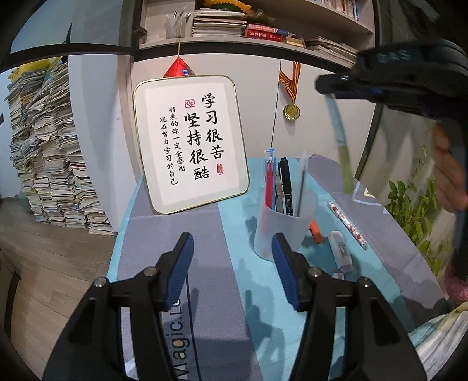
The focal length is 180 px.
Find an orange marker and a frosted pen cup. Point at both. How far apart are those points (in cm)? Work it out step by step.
Orange marker: pixel (314, 229), depth ≈ 27.8 cm
Frosted pen cup: pixel (272, 222), depth ≈ 19.6 cm
Gap in the image plane ≈ 9.8 cm
Depth gap = 27.8 - 19.6 = 8.2 cm
Total distance = √(gap in the image plane² + depth gap²) = √(9.8² + 8.2²) = 12.8 cm
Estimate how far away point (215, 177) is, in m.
0.33
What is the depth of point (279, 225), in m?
0.19
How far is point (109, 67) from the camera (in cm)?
35.8
